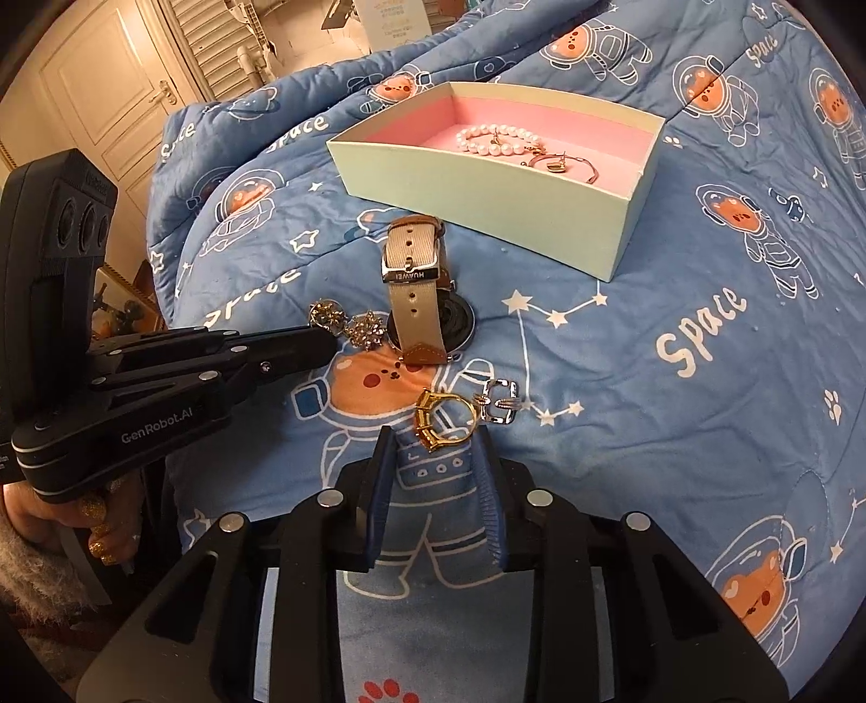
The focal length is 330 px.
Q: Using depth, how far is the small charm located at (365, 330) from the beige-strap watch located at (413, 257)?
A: around 5.7 centimeters
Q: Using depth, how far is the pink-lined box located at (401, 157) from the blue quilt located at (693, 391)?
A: around 18.7 centimeters
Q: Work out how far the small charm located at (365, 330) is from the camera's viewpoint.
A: around 15.3 centimeters
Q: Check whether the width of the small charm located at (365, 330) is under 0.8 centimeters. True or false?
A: false
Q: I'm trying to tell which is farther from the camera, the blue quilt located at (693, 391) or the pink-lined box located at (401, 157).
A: the pink-lined box
